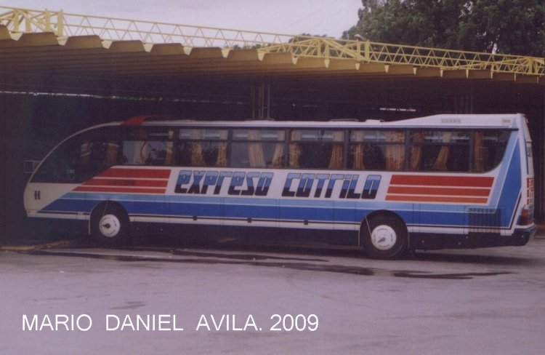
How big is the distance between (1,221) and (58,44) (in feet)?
30.4

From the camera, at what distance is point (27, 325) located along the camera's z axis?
9117mm

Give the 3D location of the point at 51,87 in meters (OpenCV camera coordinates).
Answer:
(-7.50, -3.04, 28.47)

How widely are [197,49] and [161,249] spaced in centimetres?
456

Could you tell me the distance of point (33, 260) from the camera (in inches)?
611

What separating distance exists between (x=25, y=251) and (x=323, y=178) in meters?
6.35

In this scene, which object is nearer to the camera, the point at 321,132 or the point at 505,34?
the point at 321,132

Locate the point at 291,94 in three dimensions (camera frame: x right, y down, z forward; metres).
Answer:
(0.67, -2.89, 29.20)

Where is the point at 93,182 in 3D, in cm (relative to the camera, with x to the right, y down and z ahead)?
(-404, 11, 1894)

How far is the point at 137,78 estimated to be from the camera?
976 inches

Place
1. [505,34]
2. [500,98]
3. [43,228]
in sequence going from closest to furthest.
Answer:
[43,228], [500,98], [505,34]

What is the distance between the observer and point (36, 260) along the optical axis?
15633 mm

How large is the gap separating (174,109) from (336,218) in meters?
18.1

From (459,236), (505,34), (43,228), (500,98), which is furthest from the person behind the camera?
(505,34)

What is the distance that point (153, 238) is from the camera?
21.5m

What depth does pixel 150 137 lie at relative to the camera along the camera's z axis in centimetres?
1883

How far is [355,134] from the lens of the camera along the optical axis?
17.5 m

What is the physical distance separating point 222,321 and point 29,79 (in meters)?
18.4

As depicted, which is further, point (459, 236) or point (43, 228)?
point (43, 228)

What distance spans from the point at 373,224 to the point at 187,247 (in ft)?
14.7

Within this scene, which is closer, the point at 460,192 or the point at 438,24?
the point at 460,192

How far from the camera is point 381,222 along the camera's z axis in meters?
17.3

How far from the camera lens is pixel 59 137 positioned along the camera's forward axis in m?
33.2
